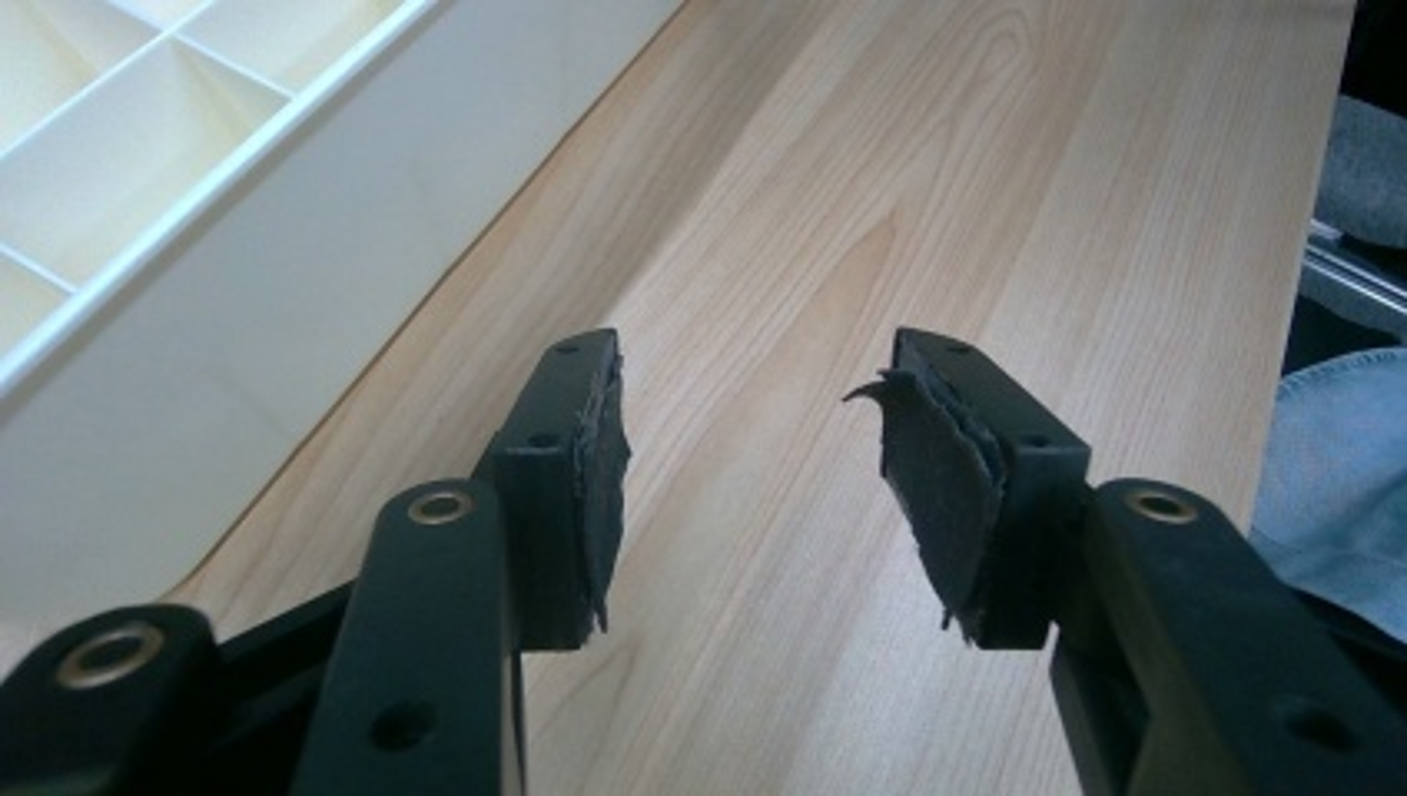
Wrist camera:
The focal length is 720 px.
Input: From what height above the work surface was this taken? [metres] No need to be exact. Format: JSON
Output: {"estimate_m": 0.17}
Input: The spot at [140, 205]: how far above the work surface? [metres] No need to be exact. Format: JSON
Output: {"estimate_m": 0.02}
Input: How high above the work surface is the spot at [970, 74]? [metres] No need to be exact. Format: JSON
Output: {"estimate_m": 0.00}
